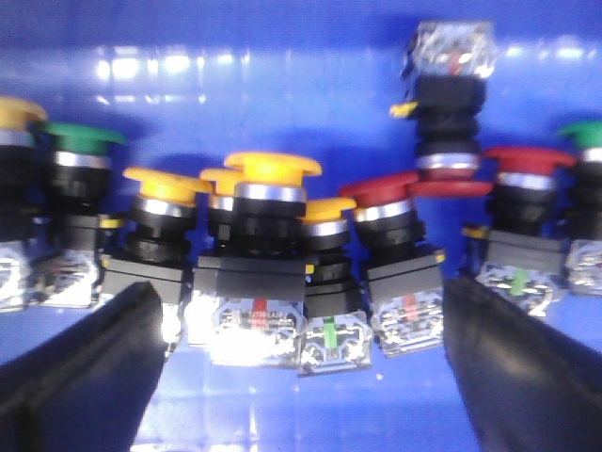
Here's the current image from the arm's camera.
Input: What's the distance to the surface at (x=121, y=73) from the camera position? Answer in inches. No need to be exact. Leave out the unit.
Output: 9
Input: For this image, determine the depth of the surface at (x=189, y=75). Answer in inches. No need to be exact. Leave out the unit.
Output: 9
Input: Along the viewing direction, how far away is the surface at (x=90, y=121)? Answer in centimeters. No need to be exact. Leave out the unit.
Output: 23
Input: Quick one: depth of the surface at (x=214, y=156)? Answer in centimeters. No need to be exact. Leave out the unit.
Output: 23
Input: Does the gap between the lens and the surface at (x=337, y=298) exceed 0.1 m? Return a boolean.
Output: true
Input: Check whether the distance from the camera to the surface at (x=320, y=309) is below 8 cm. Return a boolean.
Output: false
